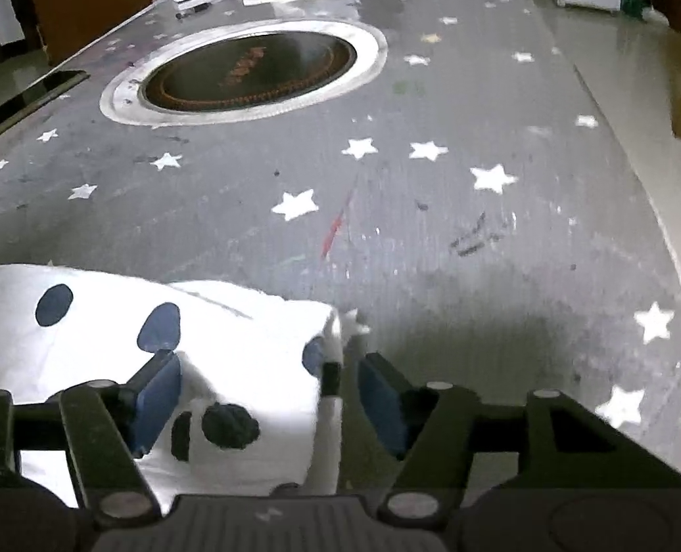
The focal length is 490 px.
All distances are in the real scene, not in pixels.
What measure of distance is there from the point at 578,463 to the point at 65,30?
3.260m

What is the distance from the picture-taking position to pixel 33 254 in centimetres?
27.5

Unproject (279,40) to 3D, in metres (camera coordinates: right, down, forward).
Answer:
(-0.067, -0.285, 0.540)

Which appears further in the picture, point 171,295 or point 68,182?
point 68,182

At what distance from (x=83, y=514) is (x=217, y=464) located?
79 millimetres

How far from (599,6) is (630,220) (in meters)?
3.542

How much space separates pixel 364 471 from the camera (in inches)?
6.77

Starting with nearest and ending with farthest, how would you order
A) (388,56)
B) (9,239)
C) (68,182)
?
(9,239)
(68,182)
(388,56)

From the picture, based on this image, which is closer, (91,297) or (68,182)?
(91,297)

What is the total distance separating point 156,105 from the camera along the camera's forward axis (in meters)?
0.432

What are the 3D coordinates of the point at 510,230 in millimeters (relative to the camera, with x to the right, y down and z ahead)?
(96, -24, 262)

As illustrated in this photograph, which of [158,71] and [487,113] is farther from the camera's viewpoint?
[158,71]

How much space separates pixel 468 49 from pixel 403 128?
19.6 centimetres

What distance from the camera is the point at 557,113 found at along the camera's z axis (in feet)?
1.170

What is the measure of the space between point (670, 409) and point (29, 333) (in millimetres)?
273

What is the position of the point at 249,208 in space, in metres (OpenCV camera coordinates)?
(-0.055, -0.041, 0.292)

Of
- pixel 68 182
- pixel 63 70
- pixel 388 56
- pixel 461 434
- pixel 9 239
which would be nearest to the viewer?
pixel 461 434

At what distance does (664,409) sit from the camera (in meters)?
0.174

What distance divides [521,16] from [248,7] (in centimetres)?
41.4

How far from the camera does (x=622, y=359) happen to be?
0.196 m

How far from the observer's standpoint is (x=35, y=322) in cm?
17.1

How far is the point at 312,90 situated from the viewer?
419 mm

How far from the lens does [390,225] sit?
271 mm
